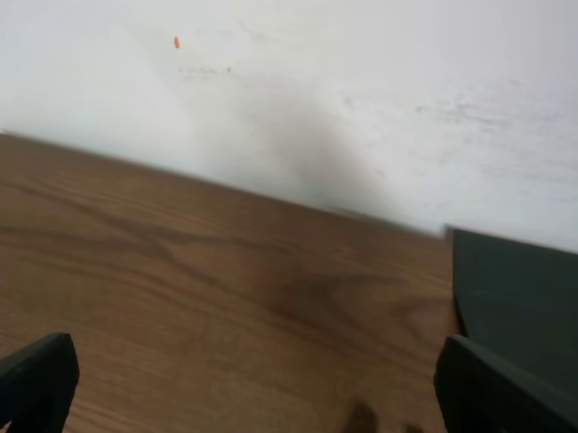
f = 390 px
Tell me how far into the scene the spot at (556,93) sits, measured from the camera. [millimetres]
340
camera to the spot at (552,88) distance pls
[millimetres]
338
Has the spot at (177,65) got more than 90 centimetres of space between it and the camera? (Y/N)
N
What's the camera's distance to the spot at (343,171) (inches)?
18.4
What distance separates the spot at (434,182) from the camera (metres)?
0.449
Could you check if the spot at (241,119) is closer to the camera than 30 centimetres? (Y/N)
N
